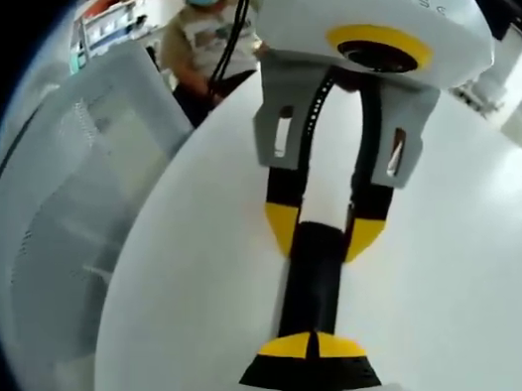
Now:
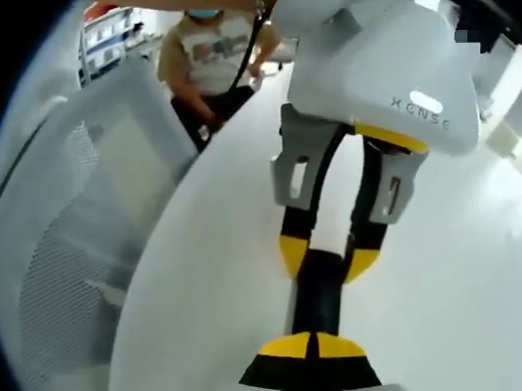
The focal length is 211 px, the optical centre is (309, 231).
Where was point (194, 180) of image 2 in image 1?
[186, 156]
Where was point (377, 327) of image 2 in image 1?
[379, 318]
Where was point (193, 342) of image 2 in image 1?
[174, 326]
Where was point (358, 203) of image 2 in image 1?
[358, 166]
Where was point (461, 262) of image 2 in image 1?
[474, 249]
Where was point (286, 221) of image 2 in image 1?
[271, 185]
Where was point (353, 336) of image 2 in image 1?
[353, 331]
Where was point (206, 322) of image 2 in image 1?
[189, 304]
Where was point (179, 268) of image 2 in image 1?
[164, 247]
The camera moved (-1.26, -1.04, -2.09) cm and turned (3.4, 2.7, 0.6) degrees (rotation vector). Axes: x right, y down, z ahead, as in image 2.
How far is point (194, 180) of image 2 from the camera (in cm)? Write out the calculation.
In image 1: (186, 156)
Lens distortion: too large to triangulate
Depth ≈ 21.4 cm
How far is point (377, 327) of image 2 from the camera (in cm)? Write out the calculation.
In image 1: (379, 318)
Lens distortion: too large to triangulate
Depth ≈ 17.3 cm
